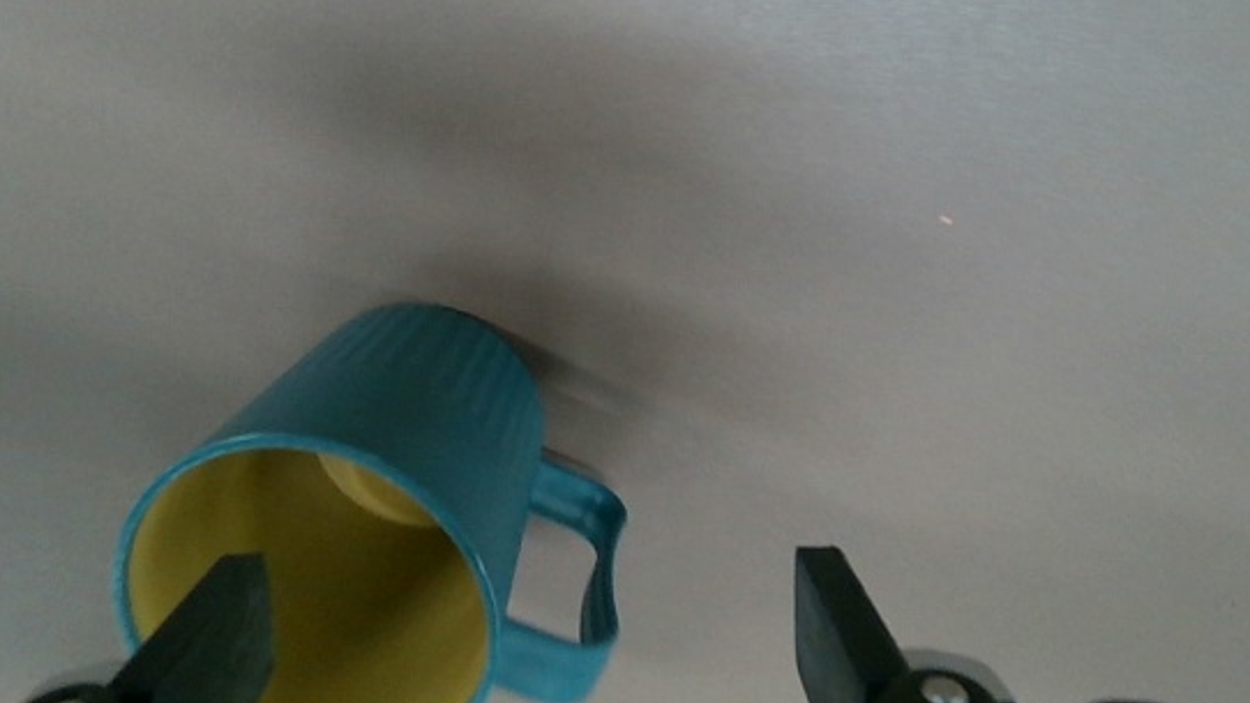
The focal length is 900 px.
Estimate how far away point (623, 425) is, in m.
0.263
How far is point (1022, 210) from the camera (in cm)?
23.8
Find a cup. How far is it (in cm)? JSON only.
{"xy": [383, 600], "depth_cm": 24.2}
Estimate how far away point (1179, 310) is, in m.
0.240
